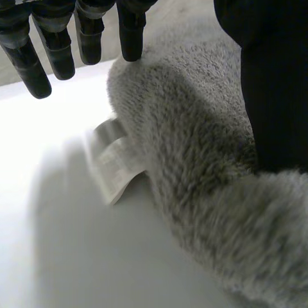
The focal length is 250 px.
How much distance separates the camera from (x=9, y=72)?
22.18 inches

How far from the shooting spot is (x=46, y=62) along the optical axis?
22.83 inches

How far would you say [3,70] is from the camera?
0.557 m

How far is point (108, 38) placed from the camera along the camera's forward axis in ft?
1.992

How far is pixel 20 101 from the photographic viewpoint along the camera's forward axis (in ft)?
1.295

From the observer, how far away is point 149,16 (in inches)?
24.35
